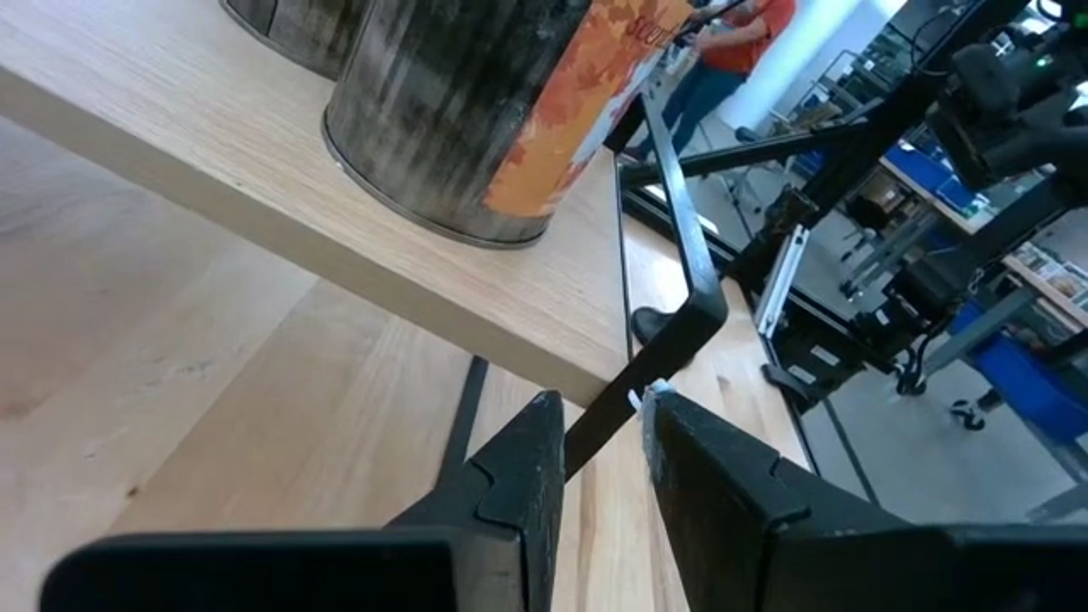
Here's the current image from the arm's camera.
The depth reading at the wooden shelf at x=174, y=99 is 5.0 inches.
